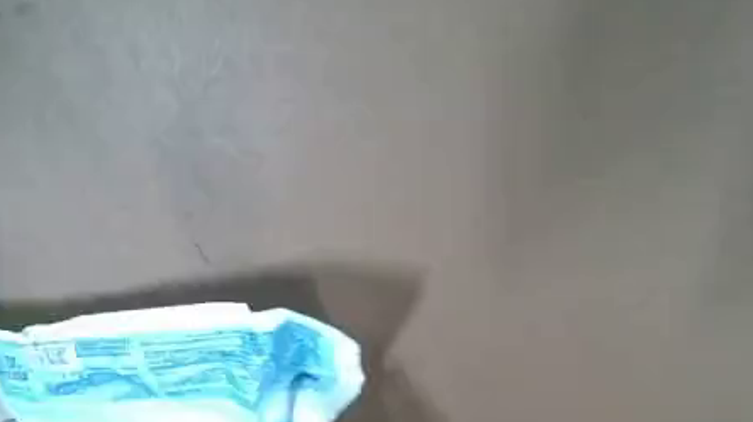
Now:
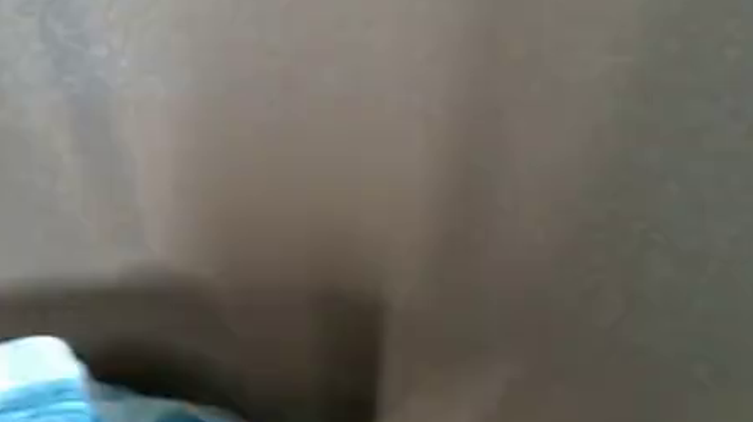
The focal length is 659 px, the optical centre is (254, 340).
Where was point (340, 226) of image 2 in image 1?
[373, 250]
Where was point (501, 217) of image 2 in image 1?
[437, 247]
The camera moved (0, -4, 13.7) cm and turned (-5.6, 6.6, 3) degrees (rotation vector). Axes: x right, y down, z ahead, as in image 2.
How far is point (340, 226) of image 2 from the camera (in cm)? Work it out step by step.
Match in image 1: (373, 250)
Lens distortion: small
Corrected for the turn = (373, 250) rotated by (5.6, -6.6, -3) degrees = (291, 181)
Disparity in x = 291 − 340 = -49 px
Pixels from centre = 291 − 254 = 37 px
Depth = (focal length × move right − pixels from centre × move ahead) / disparity = (659 × 0 − 37 × 13.7) / (-49) = (0 − 506.9) / (-49) = -506.9 / (-49) = 10.3 cm
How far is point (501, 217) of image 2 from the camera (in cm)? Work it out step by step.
Match in image 1: (437, 247)
Lens distortion: small
Corrected for the turn = (437, 247) rotated by (5.6, -6.6, -3) degrees = (353, 176)
Disparity in x = 353 − 501 = -148 px
Pixels from centre = 353 − 254 = 99 px
Depth = (focal length × move right − pixels from centre × move ahead) / disparity = (659 × 0 − 99 × 13.7) / (-148) = (0 − 1356.3) / (-148) = -1356.3 / (-148) = 9.2 cm
